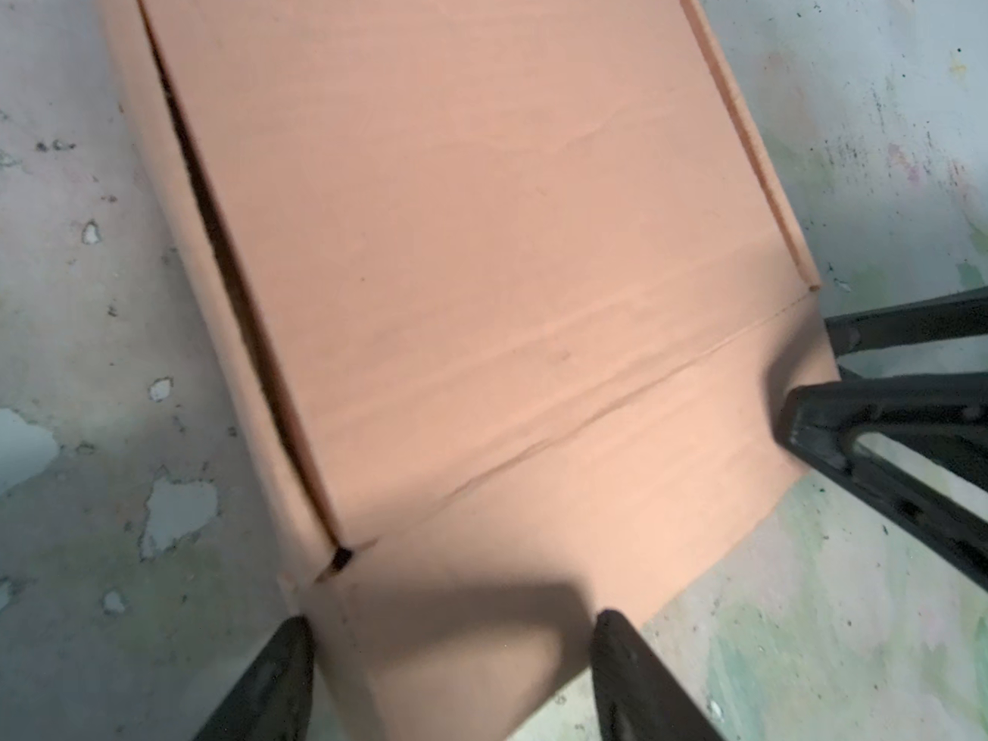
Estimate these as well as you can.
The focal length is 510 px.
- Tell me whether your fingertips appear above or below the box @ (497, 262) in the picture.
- In the picture, the fingertips are below the box @ (497, 262).
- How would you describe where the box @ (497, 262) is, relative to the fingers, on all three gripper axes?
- Approximately 1.1 cm to the right, 5.4 cm up and 3.9 cm forward.
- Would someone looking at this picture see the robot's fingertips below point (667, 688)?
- No.
